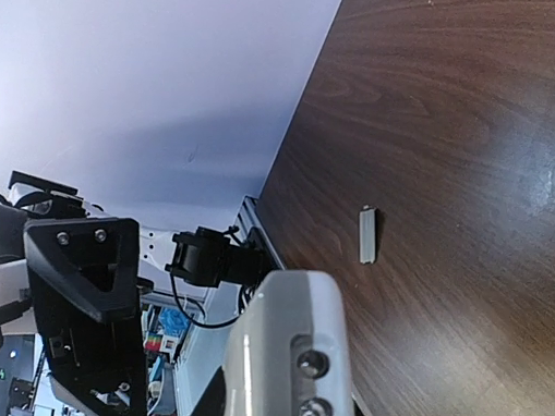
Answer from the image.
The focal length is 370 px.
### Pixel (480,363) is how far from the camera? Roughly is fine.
Its depth is about 23 centimeters.

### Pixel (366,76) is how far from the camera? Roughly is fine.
Its depth is about 47 centimeters.

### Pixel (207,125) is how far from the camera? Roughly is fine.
Its depth is about 69 centimeters.

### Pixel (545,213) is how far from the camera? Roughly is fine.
Its depth is about 21 centimeters.

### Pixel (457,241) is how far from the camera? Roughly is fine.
Its depth is about 28 centimeters.

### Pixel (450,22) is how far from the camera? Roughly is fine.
Its depth is about 34 centimeters.

